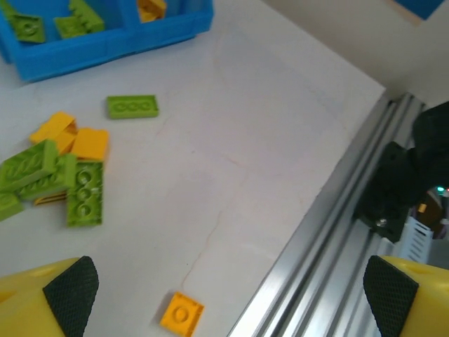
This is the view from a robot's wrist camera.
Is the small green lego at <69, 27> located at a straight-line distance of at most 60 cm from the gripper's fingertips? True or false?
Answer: True.
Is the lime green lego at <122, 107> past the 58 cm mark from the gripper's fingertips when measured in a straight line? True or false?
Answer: False.
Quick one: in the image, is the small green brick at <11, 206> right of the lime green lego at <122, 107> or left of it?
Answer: left
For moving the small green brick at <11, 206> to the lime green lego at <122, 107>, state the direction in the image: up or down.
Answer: up
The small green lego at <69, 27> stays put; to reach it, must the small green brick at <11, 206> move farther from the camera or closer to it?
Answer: farther
